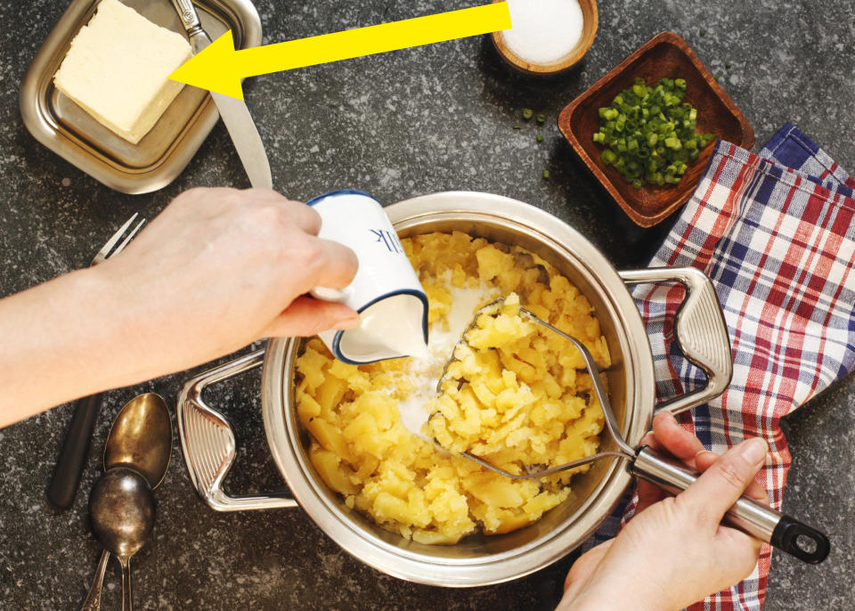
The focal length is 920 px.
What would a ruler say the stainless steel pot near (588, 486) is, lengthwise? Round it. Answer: Roughly 13 in
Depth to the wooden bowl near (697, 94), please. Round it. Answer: Roughly 25 in
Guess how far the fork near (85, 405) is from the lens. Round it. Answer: Roughly 24 in
